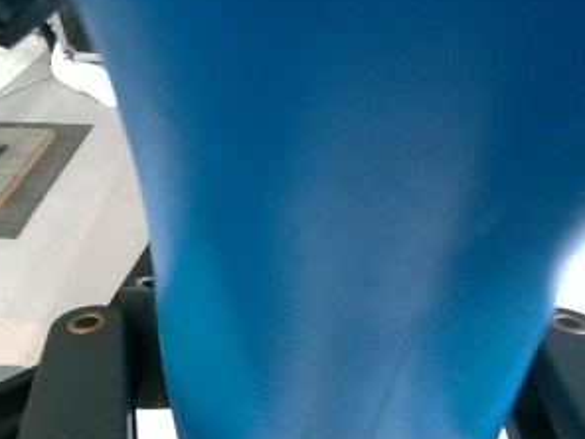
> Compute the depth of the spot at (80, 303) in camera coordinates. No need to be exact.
Approximately 100 cm
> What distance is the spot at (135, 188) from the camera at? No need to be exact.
Approximately 132 cm
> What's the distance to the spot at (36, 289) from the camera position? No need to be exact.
Approximately 103 cm
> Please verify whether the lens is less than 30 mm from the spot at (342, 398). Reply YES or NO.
NO
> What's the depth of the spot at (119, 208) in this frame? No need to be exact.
Approximately 125 cm
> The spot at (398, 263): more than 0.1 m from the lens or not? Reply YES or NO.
NO
